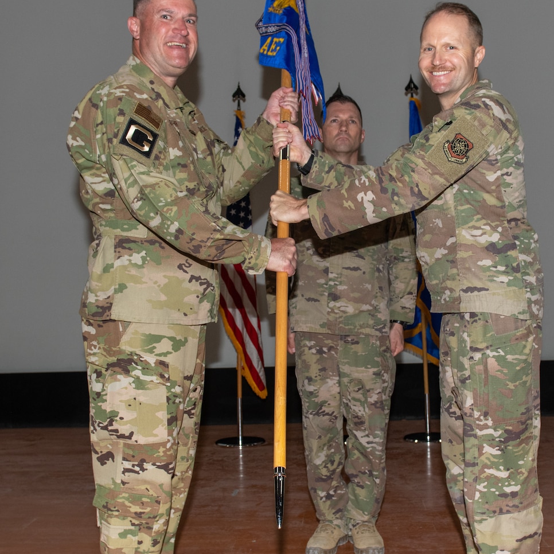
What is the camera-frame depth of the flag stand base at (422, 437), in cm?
530.1
